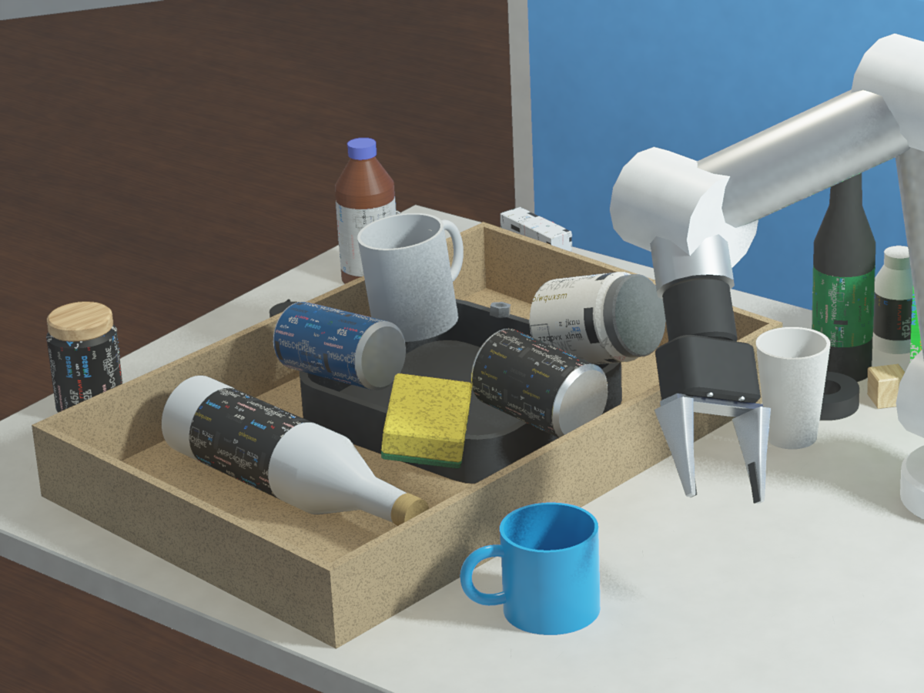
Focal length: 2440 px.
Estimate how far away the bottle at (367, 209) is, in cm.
264.7
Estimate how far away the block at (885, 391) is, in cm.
238.2
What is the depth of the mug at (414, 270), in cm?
253.7
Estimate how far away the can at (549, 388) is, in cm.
224.4
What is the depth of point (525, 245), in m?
2.570
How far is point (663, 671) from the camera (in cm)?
196.5
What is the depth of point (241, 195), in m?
4.614
